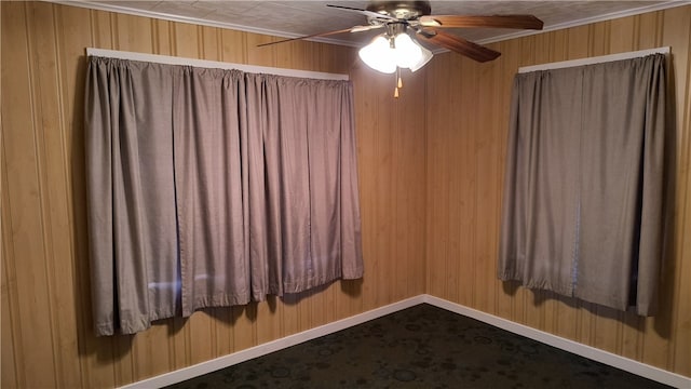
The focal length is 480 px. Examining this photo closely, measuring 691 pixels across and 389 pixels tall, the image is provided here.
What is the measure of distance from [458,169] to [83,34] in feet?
9.99

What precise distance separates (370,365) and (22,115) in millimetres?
2677

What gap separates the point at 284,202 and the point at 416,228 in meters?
1.54

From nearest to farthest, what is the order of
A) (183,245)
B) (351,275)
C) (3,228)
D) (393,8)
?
(393,8) < (3,228) < (183,245) < (351,275)

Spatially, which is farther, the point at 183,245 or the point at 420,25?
the point at 183,245

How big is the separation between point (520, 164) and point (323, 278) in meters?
1.80

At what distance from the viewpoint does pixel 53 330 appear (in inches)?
109

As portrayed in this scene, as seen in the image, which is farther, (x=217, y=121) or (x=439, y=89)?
(x=439, y=89)

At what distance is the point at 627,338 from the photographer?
3256mm

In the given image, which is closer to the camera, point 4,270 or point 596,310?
point 4,270

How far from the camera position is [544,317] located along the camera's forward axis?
375cm

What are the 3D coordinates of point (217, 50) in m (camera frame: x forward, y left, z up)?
(3.27, 0.88, 0.99)

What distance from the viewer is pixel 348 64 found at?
3955 millimetres

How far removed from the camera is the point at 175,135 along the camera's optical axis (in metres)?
3.05

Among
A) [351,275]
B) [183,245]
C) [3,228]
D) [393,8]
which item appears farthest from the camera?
[351,275]

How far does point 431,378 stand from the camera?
3213 mm

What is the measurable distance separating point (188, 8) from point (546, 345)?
349 cm

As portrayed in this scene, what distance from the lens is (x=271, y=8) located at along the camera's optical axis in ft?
9.56

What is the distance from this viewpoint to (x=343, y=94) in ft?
12.6

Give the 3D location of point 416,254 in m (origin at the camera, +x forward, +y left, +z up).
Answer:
(4.60, -0.68, -0.58)

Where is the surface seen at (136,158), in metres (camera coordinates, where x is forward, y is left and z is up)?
(2.88, 1.26, 0.22)

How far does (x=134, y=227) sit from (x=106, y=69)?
3.08 feet

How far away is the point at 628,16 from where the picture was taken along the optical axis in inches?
122
